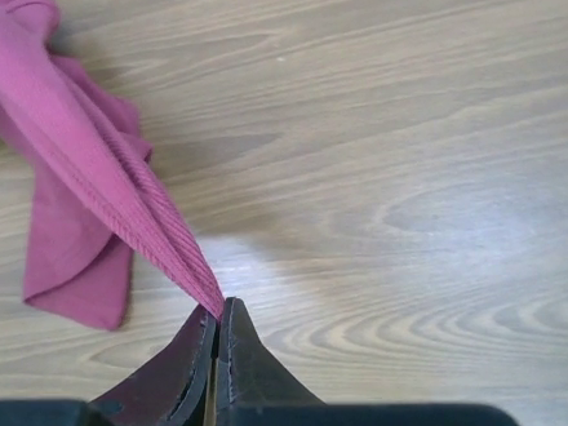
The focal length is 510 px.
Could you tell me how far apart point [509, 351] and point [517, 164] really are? The direct distance between point [509, 351] and point [517, 164] works out to 4 inches.
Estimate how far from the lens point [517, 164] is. From the lens, point [517, 164] is about 12 inches away.
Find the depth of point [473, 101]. The estimated depth of point [473, 101] from the camera is 13 inches.
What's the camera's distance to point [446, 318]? In camera coordinates, point [446, 318] has a depth of 12 inches.
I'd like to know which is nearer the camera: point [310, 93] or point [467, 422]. Between point [467, 422] and point [310, 93], the nearer to the camera turns out to be point [467, 422].
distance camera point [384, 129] The estimated depth of point [384, 129] from the camera is 13 inches.
